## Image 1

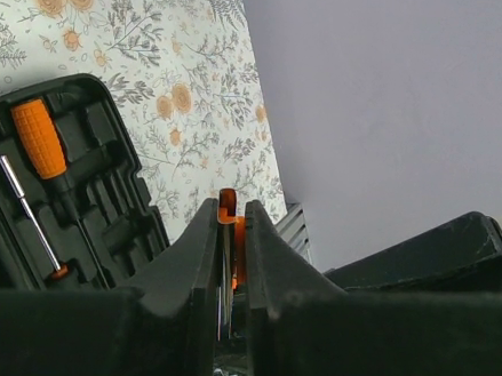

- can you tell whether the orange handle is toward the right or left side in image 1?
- left
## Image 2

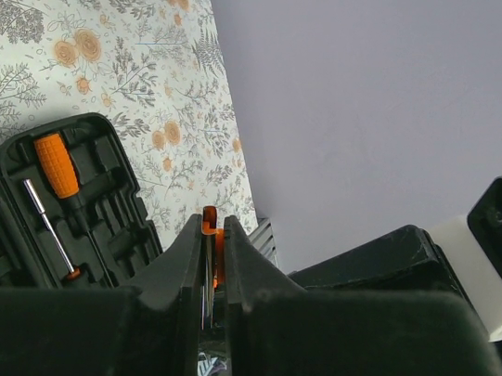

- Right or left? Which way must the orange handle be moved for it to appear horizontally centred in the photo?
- right
